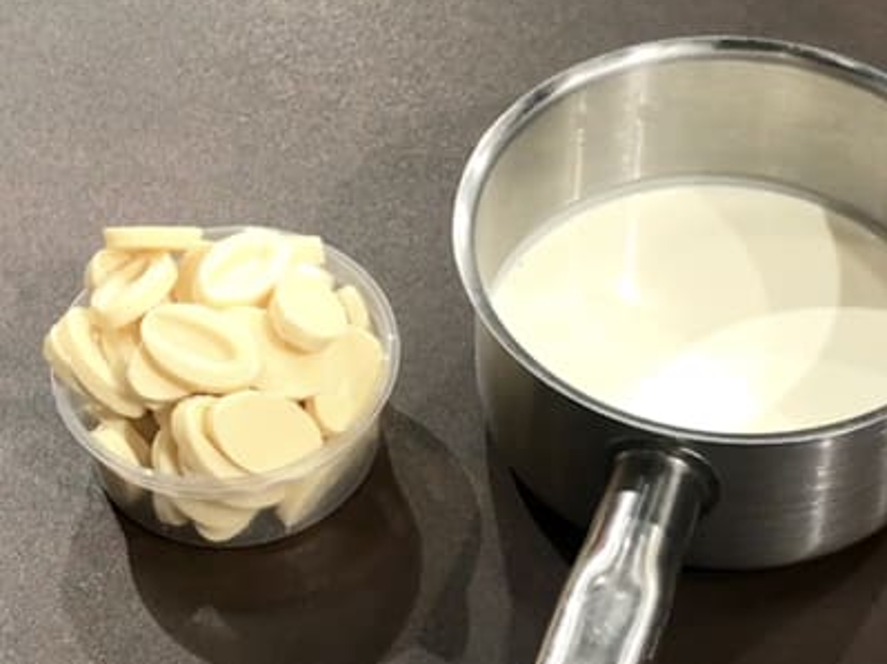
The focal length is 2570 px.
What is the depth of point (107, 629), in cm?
69.3
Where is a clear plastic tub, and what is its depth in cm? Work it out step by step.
Pixel: (256, 489)
Edge pixels: (123, 511), (394, 383)
Size in the image = √((394 - 123)² + (511 - 383)²) = 300 px
True size ≈ 8.1 cm
Distance from the camera = focal length × true size / size in the image = 2570 × 8.1 / 300 = 69.4 cm
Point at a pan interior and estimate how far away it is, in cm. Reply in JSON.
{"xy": [723, 307], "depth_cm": 73.8}
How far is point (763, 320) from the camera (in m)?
0.73
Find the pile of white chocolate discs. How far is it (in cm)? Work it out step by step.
Pixel: (218, 365)
Edge pixels: (85, 285), (343, 431)
Size in the image = √((343 - 85)² + (431 - 285)²) = 296 px
True size ≈ 7.9 cm
Distance from the camera = focal length × true size / size in the image = 2570 × 7.9 / 296 = 68.6 cm
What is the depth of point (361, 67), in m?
0.83
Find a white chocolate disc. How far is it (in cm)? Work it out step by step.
Pixel: (201, 347)
Edge pixels: (143, 320), (258, 371)
Size in the image = √((258 - 143)² + (371 - 320)²) = 126 px
True size ≈ 3.3 cm
Distance from the camera = focal length × true size / size in the image = 2570 × 3.3 / 126 = 67.3 cm
